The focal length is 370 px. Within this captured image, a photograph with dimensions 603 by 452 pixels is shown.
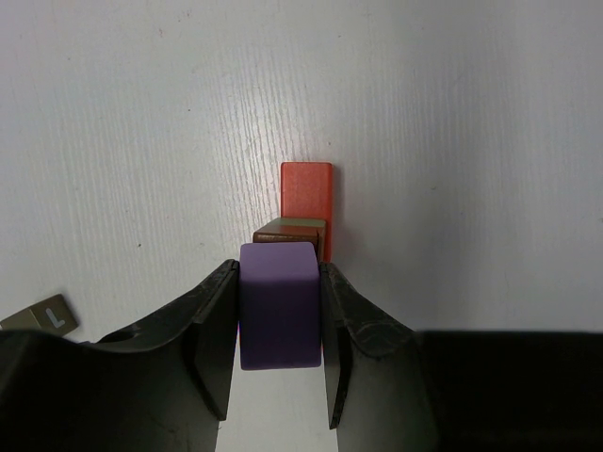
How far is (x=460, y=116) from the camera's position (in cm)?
22.4

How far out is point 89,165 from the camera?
0.258m

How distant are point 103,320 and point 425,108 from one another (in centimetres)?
26.9

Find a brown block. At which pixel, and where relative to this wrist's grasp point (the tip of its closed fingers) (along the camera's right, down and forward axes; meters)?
(289,231), offset (0.003, -0.016, 0.020)

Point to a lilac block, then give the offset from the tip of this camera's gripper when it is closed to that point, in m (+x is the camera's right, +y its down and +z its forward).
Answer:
(278, 300), offset (0.000, 0.009, -0.017)

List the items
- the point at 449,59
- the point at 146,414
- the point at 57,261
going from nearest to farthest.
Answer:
the point at 146,414
the point at 449,59
the point at 57,261

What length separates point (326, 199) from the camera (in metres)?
0.212

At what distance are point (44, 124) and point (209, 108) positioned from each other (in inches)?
4.78

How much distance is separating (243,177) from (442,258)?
140 millimetres

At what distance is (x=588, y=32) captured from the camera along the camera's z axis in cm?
20.9

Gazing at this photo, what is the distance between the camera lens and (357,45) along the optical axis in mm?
225

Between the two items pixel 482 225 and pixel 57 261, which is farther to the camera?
pixel 57 261

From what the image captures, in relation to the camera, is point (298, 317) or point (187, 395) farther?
point (298, 317)

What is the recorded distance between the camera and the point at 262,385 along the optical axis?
0.266m

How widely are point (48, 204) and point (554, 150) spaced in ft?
1.115

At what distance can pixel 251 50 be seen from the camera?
23.3 cm

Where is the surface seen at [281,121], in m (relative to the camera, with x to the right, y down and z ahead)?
(-0.008, -0.069, 0.238)

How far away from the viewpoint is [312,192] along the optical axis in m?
0.213

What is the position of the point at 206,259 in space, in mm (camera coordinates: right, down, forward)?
(-61, 21, 257)
